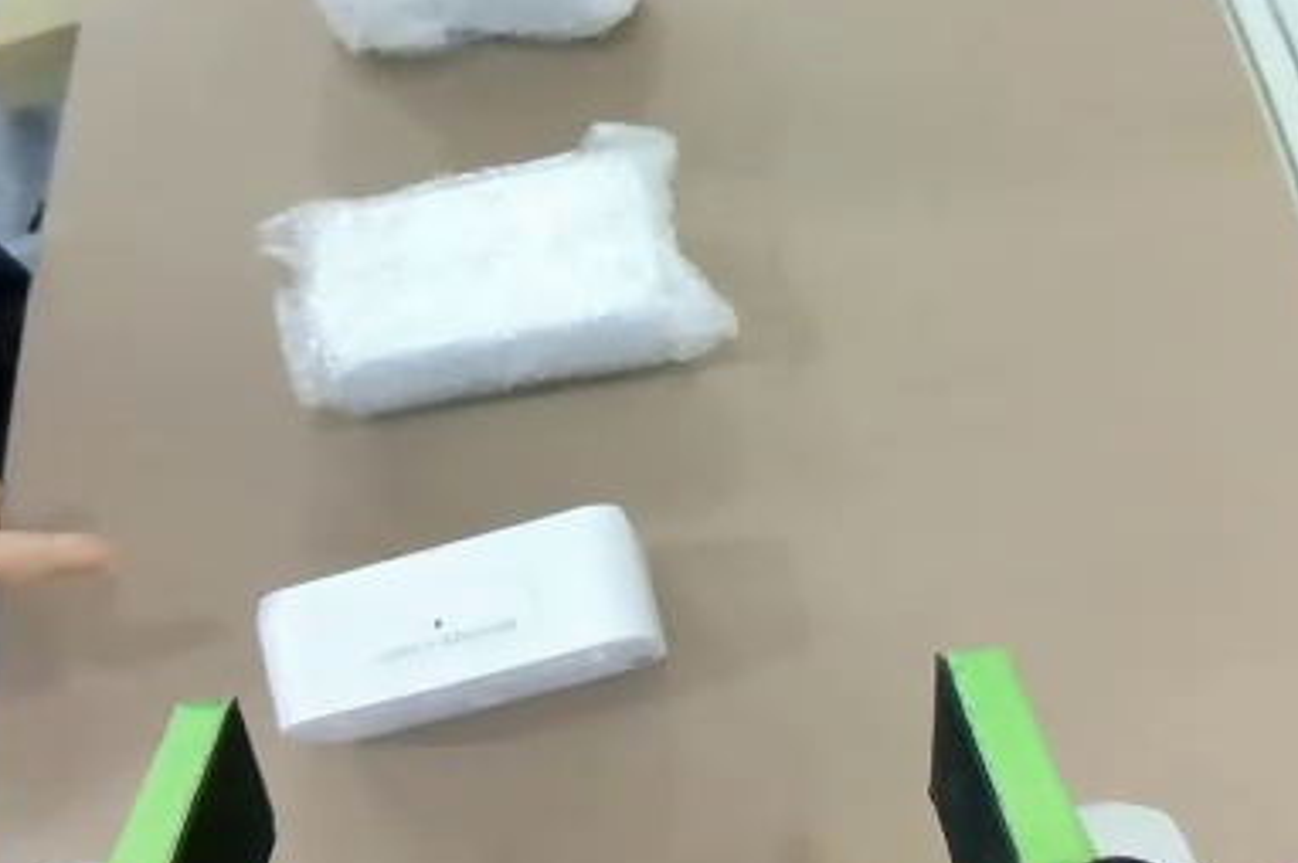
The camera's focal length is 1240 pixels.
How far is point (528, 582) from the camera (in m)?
0.398
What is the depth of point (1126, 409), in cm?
46.1
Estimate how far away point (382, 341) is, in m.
0.467
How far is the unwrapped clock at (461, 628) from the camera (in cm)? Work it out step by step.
True size ~ 13.6 cm
Edge pixels: (266, 682), (649, 577)
Apparent size = sqrt((649 - 266)**2 + (682 - 577)**2) = 397 px
Distance = focal length * true size / apparent size = 1240 * 13.6 / 397 = 42.5 cm
